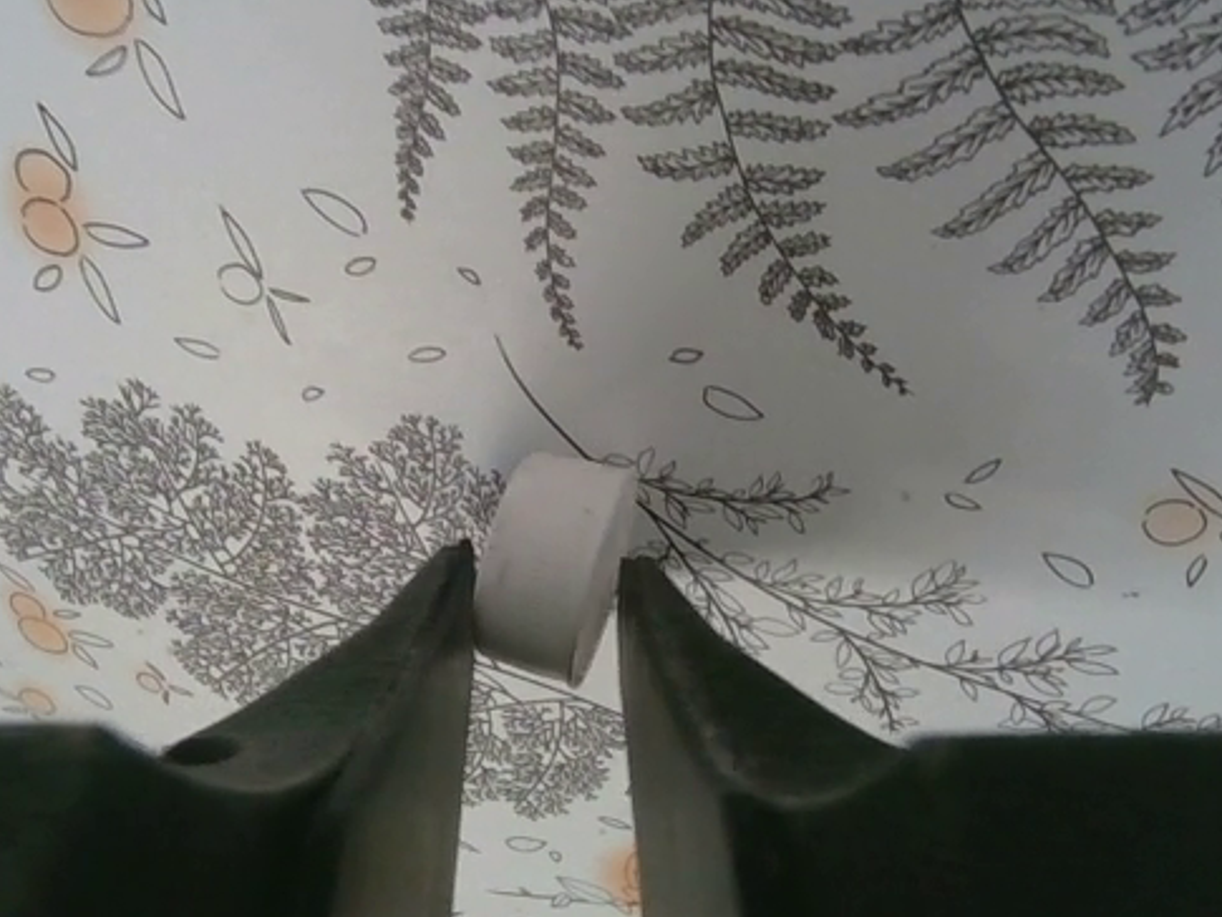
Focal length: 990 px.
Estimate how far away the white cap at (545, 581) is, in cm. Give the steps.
Physical span ≈ 3.1 cm
Edges: (514, 666), (591, 461)
Apparent span = sqrt((591 - 514)^2 + (666 - 461)^2) = 219 px
Distance = focal length * physical span / apparent span = 990 * 3.1 / 219 = 14.0 cm
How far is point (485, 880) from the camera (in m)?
0.21
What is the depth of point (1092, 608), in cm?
13.7
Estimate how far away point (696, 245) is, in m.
0.12
